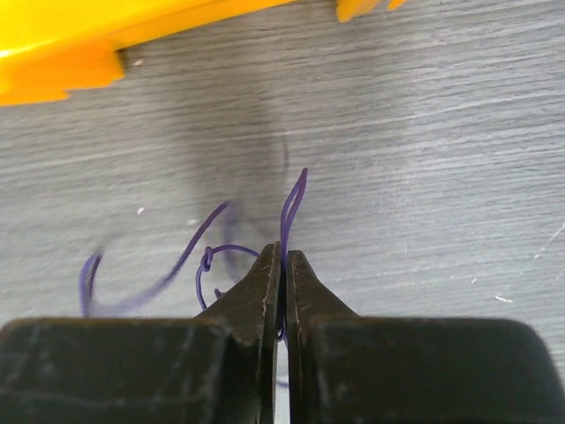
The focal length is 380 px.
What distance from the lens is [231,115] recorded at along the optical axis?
0.147m

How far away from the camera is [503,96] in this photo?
14.3 centimetres

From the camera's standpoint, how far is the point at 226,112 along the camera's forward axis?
0.480 feet

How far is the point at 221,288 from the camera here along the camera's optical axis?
0.171m

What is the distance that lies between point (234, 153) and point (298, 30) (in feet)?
0.167

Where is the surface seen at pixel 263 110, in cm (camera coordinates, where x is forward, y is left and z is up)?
(14.6, 0.7, 3.9)

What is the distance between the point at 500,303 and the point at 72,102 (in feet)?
0.658

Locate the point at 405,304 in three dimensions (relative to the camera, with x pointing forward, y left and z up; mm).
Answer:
(173, -56, -42)

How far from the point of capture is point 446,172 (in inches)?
6.02

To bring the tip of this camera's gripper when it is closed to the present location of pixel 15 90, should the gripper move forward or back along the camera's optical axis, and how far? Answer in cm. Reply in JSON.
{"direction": "back", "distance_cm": 7.0}

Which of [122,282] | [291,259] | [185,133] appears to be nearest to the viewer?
[291,259]

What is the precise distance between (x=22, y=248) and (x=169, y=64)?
10.3 centimetres

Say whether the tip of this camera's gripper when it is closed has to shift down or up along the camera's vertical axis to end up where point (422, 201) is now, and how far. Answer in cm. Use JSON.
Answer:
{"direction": "up", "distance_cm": 2.2}

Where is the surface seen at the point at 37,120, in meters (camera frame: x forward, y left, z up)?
(0.148, 0.094, 0.035)

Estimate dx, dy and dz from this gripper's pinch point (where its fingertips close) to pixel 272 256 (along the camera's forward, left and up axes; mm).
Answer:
(-18, 4, 2)

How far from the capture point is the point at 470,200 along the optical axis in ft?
0.514

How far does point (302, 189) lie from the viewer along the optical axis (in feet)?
0.510

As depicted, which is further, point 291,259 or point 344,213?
point 344,213

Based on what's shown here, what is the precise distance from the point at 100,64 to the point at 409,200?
0.123m

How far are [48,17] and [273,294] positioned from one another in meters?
0.073

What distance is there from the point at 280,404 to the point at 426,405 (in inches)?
7.16

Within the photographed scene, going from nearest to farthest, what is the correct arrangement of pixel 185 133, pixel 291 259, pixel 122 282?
pixel 291 259 < pixel 185 133 < pixel 122 282

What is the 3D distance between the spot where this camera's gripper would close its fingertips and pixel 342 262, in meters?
0.032

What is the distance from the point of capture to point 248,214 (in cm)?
16.0

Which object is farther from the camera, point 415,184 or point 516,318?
point 516,318

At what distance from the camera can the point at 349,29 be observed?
136 millimetres
